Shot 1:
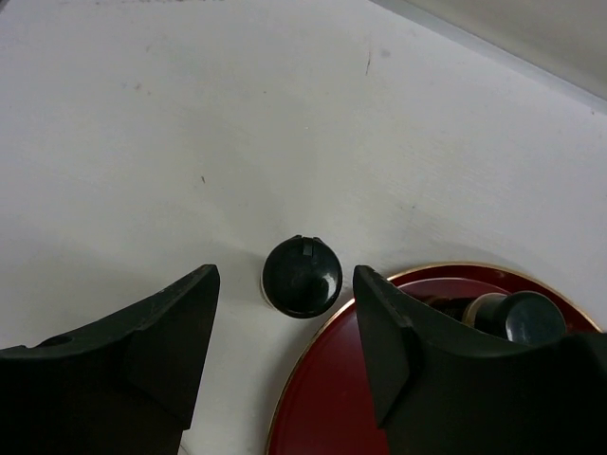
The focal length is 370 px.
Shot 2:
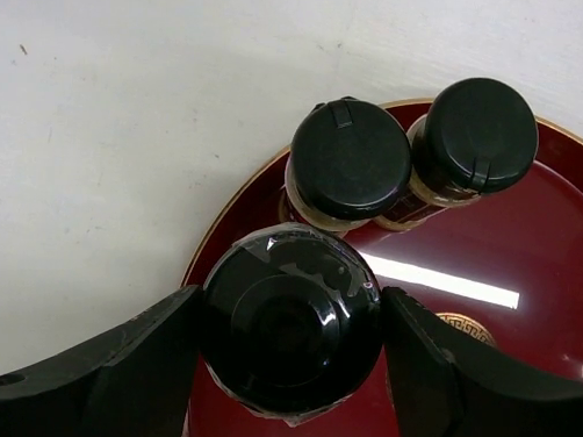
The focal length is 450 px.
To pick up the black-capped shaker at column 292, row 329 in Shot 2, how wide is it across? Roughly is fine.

57 millimetres.

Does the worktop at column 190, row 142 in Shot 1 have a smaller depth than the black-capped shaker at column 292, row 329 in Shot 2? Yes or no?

No.

